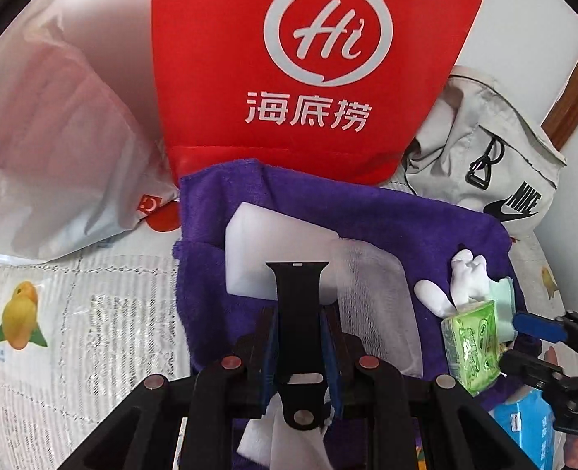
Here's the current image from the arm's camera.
Measured from the camera, the spot at x=297, y=92 is 6.3 in away.
Measured from the camera, the spot at x=316, y=268 is 5.2 in away.
Measured from the camera, the spot at x=281, y=92 is 6.2 in away.
